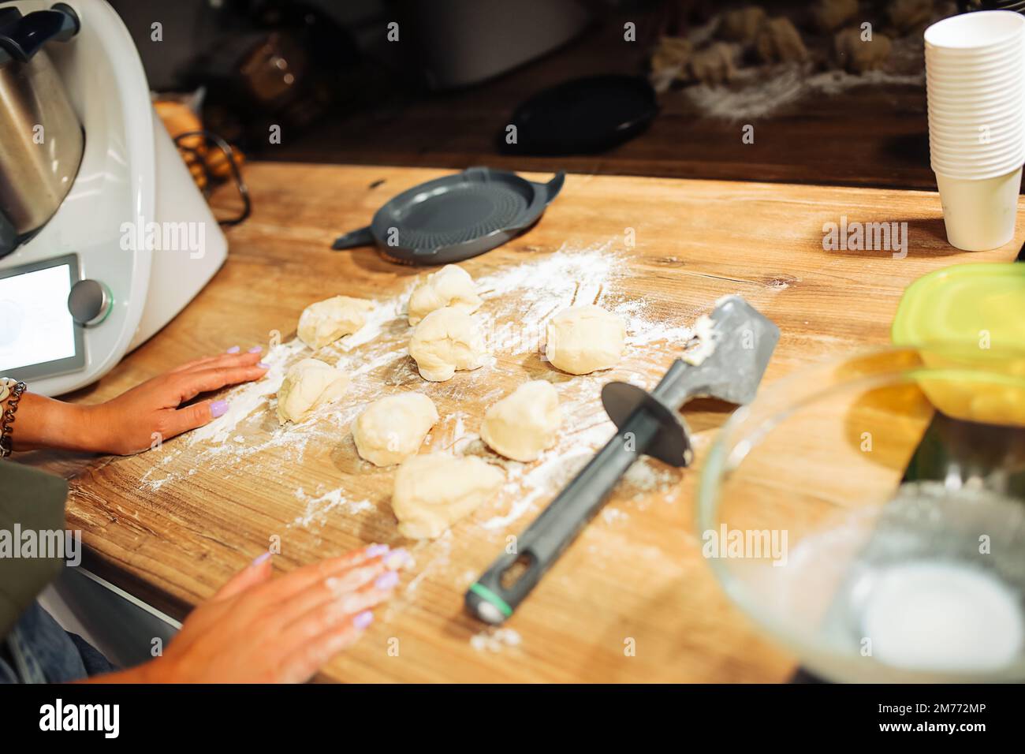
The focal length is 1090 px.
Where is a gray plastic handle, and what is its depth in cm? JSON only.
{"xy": [560, 523], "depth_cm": 70.4}
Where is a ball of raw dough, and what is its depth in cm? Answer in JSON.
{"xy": [441, 491], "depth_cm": 76.0}
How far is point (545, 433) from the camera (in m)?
0.792
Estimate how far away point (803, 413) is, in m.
0.723
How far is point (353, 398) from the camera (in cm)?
92.2
